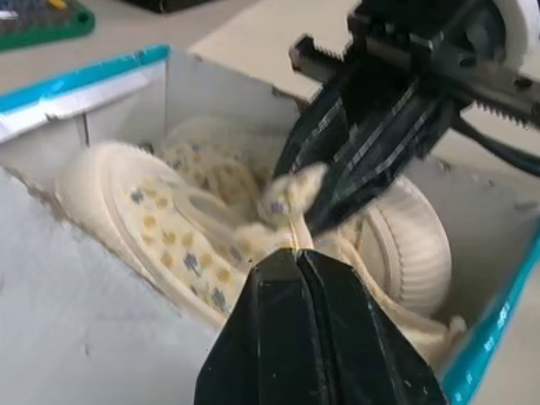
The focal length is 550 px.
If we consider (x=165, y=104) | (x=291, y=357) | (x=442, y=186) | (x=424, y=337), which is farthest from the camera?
(x=165, y=104)

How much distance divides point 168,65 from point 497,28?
17.2cm

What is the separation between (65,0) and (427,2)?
0.43 meters

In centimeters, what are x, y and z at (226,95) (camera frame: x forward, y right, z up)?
(28.7, -2.3, 5.5)

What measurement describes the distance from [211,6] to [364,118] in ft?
1.56

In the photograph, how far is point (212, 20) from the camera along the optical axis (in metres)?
0.59

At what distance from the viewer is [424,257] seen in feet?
0.73

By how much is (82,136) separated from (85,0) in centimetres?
38.4

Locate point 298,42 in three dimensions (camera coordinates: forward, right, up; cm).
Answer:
(24.3, 1.2, 6.9)

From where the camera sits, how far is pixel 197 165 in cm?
26.2

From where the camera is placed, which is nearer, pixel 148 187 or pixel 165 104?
pixel 148 187

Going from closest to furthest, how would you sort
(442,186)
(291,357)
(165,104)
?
(291,357)
(442,186)
(165,104)

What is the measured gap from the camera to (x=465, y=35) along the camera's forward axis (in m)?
0.19

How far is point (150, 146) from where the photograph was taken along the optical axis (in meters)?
0.32

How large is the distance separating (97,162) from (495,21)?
0.15m

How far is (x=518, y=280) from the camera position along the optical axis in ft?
0.55

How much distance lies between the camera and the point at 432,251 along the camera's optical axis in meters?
0.23

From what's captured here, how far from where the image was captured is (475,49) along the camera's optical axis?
0.19 m

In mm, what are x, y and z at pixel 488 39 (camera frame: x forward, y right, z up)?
(195, 76, 56)

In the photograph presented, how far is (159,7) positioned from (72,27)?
110 mm

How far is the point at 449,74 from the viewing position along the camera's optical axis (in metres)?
0.18

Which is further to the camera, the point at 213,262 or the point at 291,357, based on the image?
the point at 213,262
